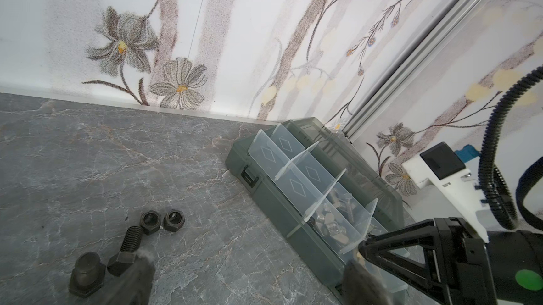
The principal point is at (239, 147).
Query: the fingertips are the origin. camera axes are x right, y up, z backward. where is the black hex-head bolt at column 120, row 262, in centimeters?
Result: -11.0, -4.2, -8.9
